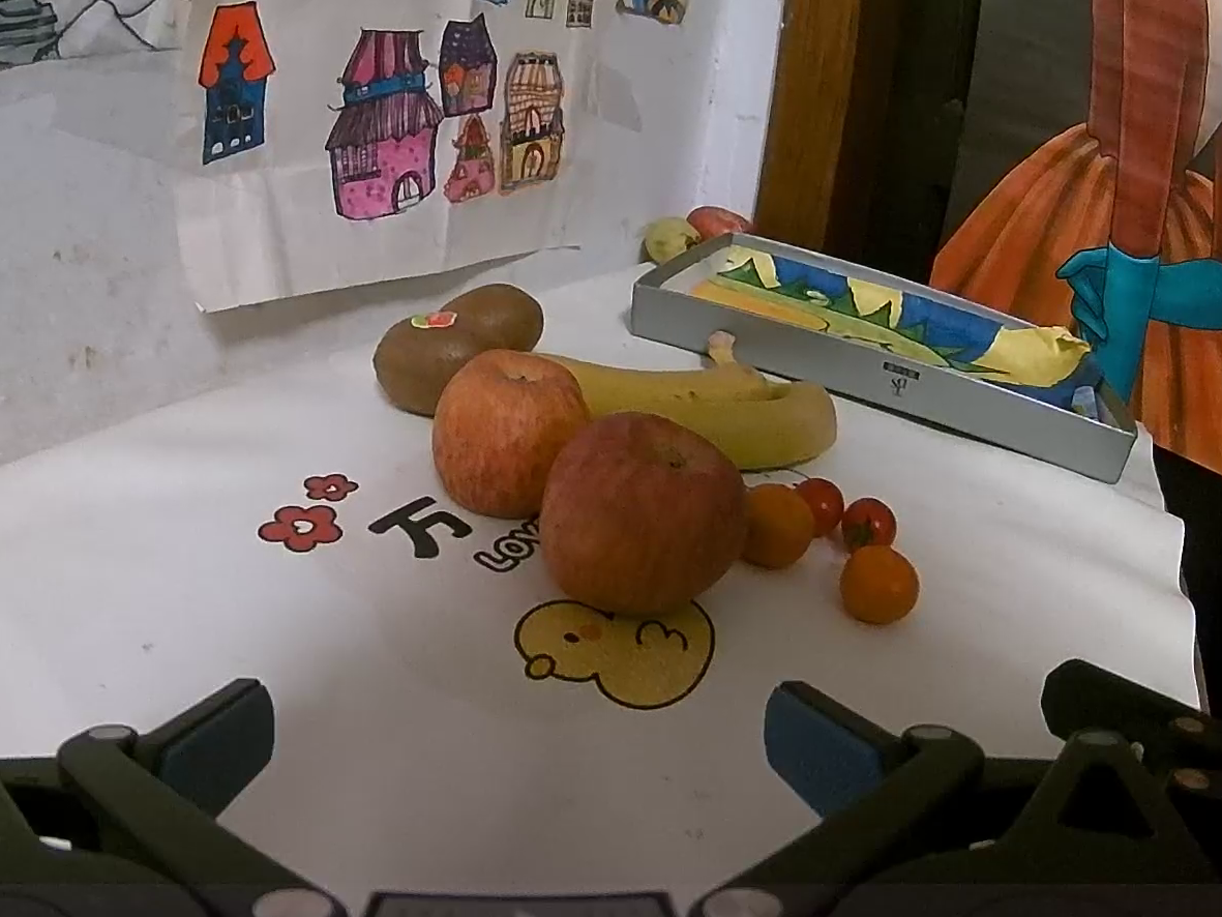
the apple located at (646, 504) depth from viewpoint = 0.235 m
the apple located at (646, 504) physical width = 0.070 m
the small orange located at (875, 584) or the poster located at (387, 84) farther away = The poster
